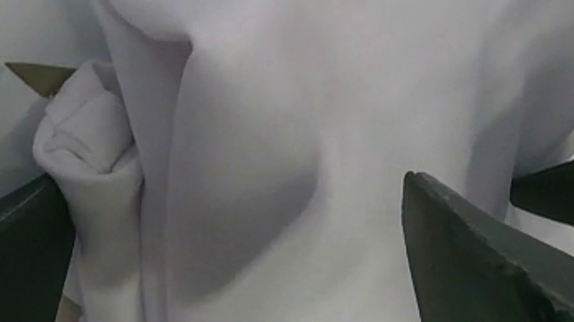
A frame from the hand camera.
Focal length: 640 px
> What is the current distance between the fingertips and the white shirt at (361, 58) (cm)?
Roughly 5.3 cm
